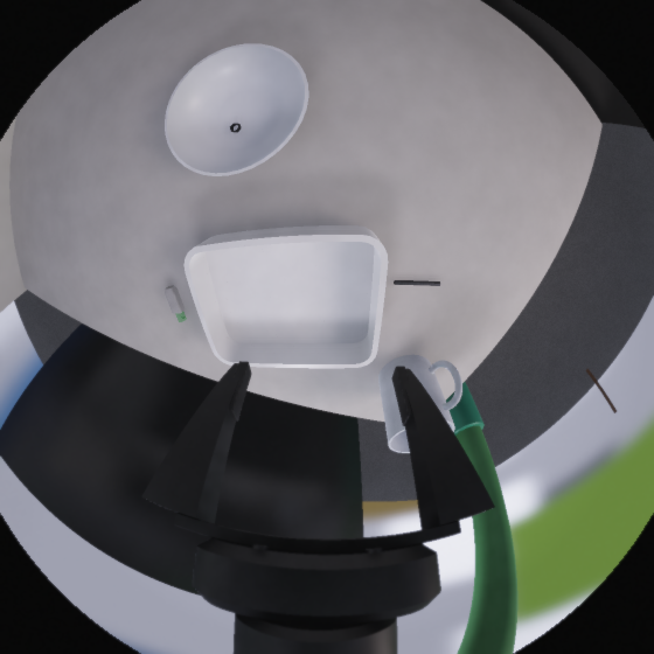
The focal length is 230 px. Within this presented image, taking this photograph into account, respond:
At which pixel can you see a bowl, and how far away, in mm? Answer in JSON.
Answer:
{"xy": [238, 102], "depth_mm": 140}

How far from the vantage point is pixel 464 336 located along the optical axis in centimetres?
30.5

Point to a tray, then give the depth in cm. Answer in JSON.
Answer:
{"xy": [291, 296], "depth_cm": 27.1}

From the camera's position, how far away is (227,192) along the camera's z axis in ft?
0.66

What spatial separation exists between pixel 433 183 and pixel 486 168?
0.236 ft

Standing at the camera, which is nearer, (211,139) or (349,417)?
(211,139)

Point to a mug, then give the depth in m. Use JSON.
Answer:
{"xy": [431, 385], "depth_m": 0.278}

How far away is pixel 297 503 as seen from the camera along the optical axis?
0.49 m

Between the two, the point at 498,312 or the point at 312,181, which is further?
the point at 498,312

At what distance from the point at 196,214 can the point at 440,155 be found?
26.9 centimetres

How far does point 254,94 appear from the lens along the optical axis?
13.6 centimetres

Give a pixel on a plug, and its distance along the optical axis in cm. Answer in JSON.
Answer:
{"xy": [175, 303], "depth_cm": 26.7}

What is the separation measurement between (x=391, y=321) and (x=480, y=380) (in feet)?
5.72

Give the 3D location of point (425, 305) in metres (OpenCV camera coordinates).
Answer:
(0.125, -0.027, 0.277)

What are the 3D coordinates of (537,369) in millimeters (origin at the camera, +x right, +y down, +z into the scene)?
(1935, 391, 1503)

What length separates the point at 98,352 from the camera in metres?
0.55

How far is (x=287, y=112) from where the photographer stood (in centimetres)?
14.7

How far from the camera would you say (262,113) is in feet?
0.49

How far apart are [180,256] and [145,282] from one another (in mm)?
84

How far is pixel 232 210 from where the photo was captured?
0.21m

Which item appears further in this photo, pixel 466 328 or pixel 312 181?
pixel 466 328
